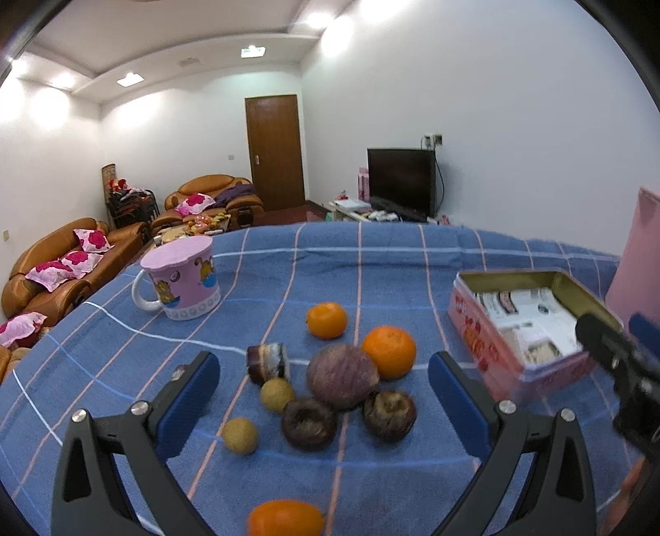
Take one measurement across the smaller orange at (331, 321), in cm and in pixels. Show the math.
Actual size ≈ 4.1 cm
Opposite edges: (305, 321), (347, 321)
Size in the image = 347 - 305 = 42 px
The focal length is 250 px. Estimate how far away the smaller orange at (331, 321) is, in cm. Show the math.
Distance from the camera = focal length · actual size / size in the image = 250 · 4.1 / 42 = 24.4 cm
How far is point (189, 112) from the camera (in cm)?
301.5
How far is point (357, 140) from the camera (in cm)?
237.2
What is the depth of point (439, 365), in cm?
9.5
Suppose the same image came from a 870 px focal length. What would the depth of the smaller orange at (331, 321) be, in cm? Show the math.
Distance from the camera = focal length · actual size / size in the image = 870 · 4.1 / 42 = 84.9 cm
